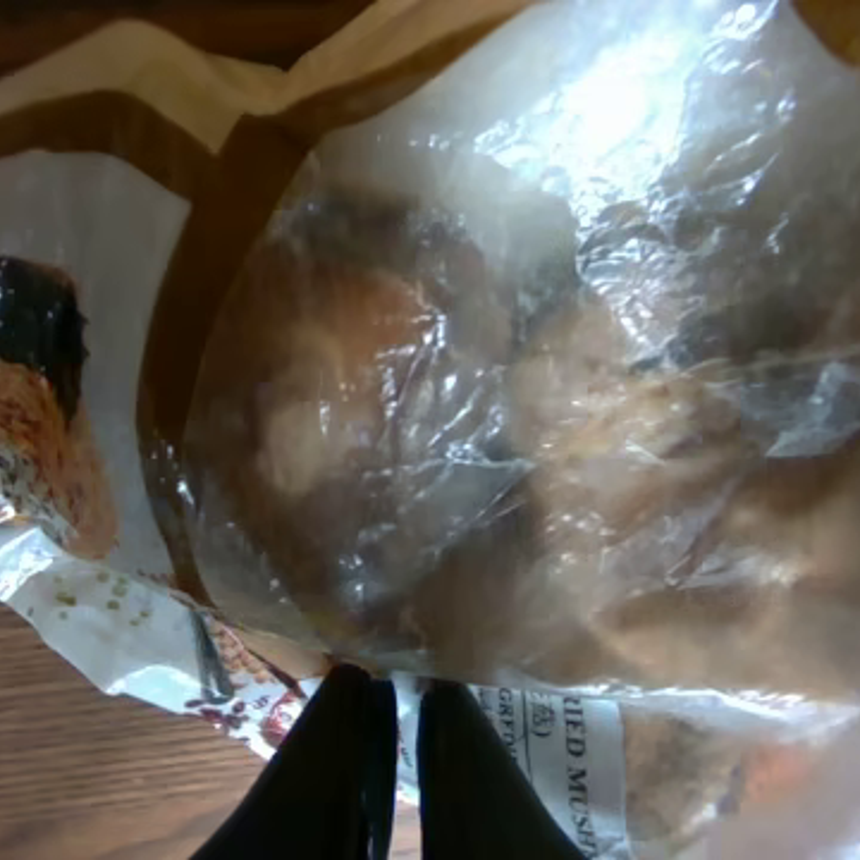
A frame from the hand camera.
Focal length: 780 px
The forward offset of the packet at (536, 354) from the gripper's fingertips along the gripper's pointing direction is 1.2 cm.
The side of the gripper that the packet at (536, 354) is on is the right.
